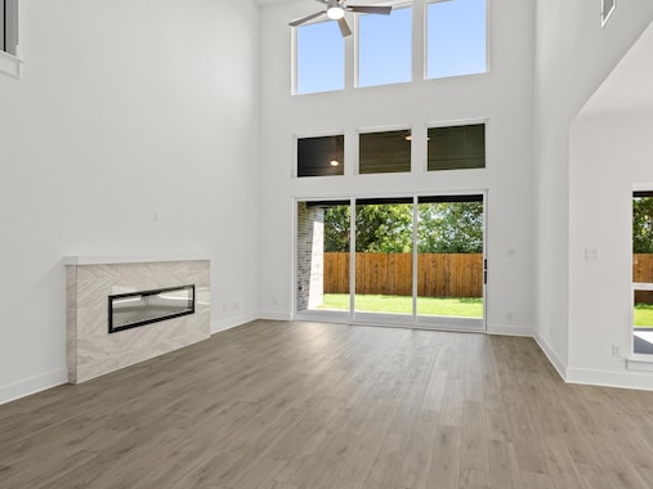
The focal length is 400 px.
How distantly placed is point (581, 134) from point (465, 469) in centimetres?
339

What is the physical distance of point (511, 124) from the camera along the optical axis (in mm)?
6284

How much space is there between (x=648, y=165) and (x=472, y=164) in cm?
288

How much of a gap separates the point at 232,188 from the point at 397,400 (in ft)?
15.2

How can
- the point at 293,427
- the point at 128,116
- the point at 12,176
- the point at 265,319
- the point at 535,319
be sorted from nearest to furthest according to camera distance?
the point at 293,427 < the point at 12,176 < the point at 128,116 < the point at 535,319 < the point at 265,319

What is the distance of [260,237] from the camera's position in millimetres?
7679

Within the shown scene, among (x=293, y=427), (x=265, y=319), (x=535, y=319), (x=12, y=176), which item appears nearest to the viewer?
(x=293, y=427)

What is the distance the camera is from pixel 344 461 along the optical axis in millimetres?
2506

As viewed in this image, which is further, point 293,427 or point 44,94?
point 44,94

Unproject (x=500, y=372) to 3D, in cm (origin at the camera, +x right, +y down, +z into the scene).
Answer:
(190, 140, 432)

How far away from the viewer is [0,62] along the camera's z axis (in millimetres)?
3520

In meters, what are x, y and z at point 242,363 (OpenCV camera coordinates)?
(-0.96, 1.38, 4.66)

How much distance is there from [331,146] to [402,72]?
1.75m

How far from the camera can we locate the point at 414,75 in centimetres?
686

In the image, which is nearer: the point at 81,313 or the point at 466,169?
the point at 81,313

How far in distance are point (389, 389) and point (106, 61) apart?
465 centimetres

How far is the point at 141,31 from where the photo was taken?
505cm

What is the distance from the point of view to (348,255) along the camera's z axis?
724 cm

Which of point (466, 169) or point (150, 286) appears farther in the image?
point (466, 169)

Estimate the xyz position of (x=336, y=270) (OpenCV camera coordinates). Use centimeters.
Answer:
(20, 48, 734)

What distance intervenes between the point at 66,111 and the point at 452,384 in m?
4.72

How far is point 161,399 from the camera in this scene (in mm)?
3573

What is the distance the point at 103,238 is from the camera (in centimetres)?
452
